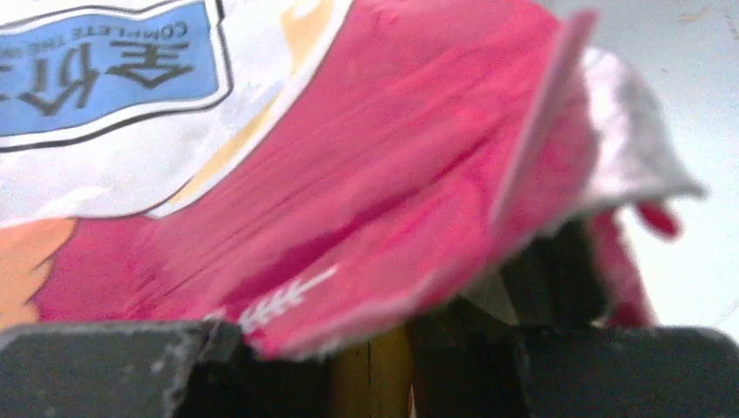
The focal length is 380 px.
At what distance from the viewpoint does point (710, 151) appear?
0.177 metres

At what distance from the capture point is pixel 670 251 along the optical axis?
19.5 cm

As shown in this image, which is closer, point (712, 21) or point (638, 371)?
point (638, 371)

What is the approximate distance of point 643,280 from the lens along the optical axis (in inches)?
8.10

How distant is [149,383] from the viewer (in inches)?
1.23

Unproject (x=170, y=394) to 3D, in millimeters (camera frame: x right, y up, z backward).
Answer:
(-18, -16, -33)

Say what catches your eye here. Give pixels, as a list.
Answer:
- yellow scoop (369, 379)

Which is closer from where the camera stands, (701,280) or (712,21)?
(712,21)

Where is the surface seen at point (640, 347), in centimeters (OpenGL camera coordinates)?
(2.3, -1.2, -3.3)

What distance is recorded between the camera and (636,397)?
0.030m

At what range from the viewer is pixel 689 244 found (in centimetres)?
18.9

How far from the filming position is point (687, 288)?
194 millimetres

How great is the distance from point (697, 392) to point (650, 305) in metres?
0.221

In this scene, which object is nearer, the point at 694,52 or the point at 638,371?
the point at 638,371

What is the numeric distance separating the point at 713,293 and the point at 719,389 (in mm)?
214

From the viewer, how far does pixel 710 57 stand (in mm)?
170

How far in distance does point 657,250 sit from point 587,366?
215mm

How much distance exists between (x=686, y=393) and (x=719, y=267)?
21.1cm
